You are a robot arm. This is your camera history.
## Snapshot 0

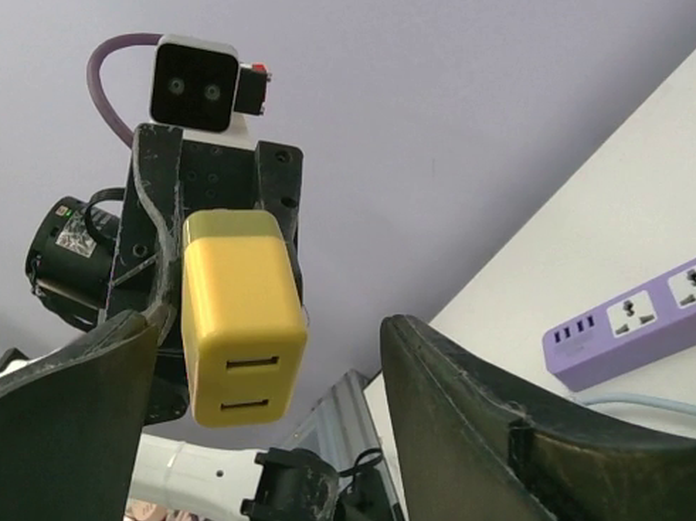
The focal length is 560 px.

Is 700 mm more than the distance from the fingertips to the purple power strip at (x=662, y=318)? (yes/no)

yes

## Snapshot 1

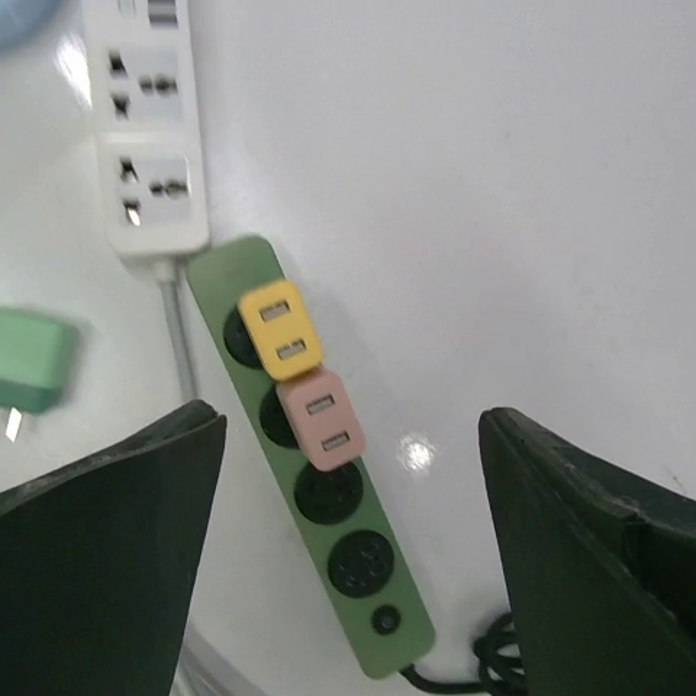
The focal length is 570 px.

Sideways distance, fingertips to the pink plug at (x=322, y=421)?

Estimate: 14 mm left.

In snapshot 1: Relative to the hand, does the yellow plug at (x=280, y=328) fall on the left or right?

That's left.

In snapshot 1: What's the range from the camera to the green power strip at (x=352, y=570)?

Close to 300 mm.

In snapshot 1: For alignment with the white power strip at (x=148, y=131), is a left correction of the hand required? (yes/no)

yes

